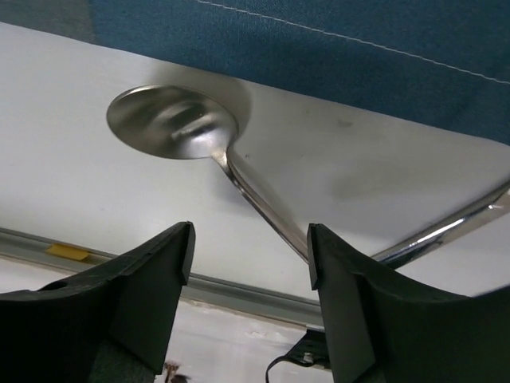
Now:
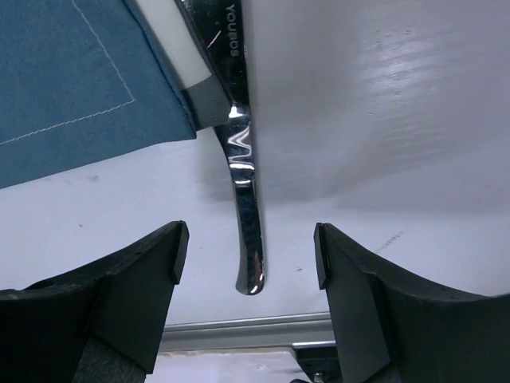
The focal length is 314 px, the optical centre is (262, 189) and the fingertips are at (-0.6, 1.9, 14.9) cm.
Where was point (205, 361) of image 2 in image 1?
[209, 316]
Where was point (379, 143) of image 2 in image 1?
out of view
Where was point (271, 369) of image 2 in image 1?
[264, 338]
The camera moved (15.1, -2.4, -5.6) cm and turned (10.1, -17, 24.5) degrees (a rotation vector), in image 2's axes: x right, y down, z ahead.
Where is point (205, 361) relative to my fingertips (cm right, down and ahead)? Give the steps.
Same point in image 1: (209, 316)
Lens distortion: small
With the camera's turn undone = (209, 316) rotated by (-10.1, 17, -24.5) degrees = (377, 380)
Shift in x = 377 - 205 = 172 px
Pixels from centre = 377 - 262 = 115 px
Depth = (focal length * move right - pixels from centre * move ahead) / shift = (314 * 15.1 - 115 * (-5.6)) / 172 = (4741.4 - (-644)) / 172 = 5385.4 / 172 = 31.3 cm
Right of the camera ≈ -5.7 cm
Down from the camera ≈ 17.4 cm
From the fingertips = (right, down, depth) - fingertips = (-5.7, 17.4, 31.3) - (-0.6, 1.9, 14.9) = (-5.1, 15.5, 16.4) cm
Between the fingers? no
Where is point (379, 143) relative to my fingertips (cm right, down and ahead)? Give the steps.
Same point in image 1: out of view, so can't triangulate
Depth ≈ 13.5 cm
Right of the camera = (x - centre x) * depth / focal length = (379 - 262) * 13.5 / 314 = 5.0 cm
Down from the camera = (y - centre y) * depth / focal length = (143 - 189) * 13.5 / 314 = -2.0 cm
From the fingertips = (right, down, depth) - fingertips = (5.0, -2.0, 13.5) - (-0.6, 1.9, 14.9) = (5.6, -3.9, -1.4) cm
Between the fingers? no
